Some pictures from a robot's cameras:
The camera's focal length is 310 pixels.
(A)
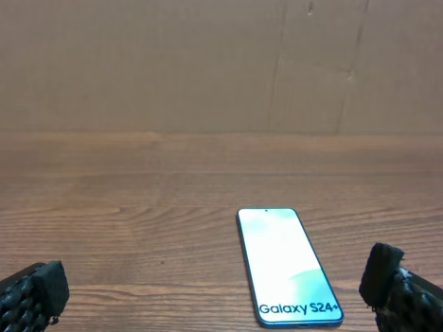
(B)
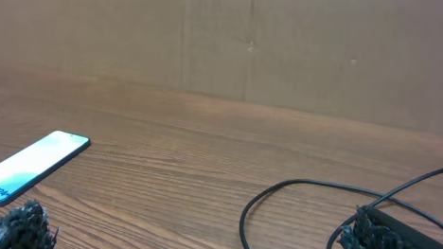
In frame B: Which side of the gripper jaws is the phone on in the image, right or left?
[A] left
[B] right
[A]
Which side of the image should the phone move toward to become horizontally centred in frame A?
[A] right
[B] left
[B]
